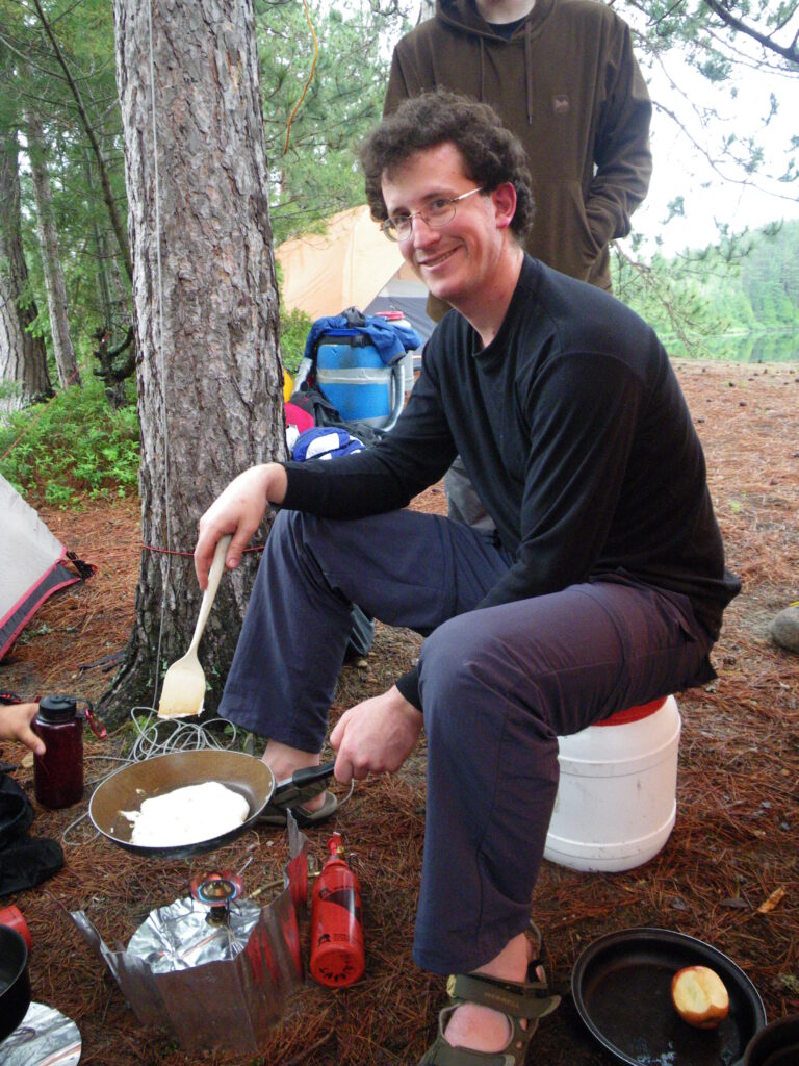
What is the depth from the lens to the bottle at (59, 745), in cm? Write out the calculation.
Edges: (58, 695), (59, 809)
Actual size parallel to the image plane: about 21.8 cm
Apparent size = sqrt((59 - 58)^2 + (809 - 695)^2) = 114 px
Focal length: about 860 px
Distance = focal length * actual size / apparent size = 860 * 21.8 / 114 = 164.5 cm
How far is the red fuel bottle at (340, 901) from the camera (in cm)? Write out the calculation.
Edges: (337, 833), (337, 988)
Actual size parallel to the image plane: about 24.2 cm
Apparent size = 988 - 833 = 155 px
Distance = focal length * actual size / apparent size = 860 * 24.2 / 155 = 134.3 cm
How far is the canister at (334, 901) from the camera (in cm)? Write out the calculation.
Edges: (337, 833), (337, 988)
Actual size parallel to the image plane: about 24.2 cm
Apparent size = 988 - 833 = 155 px
Distance = focal length * actual size / apparent size = 860 * 24.2 / 155 = 134.3 cm
